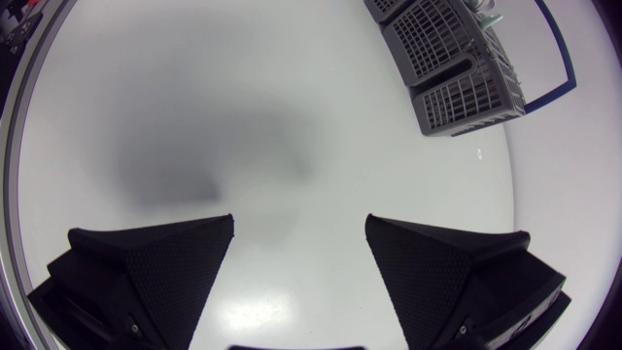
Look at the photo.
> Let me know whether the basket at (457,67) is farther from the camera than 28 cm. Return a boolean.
False
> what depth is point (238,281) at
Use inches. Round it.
5
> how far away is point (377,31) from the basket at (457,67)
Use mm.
116
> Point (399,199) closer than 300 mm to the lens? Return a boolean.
True
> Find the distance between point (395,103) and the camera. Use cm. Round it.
22
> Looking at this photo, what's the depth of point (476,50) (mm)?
137
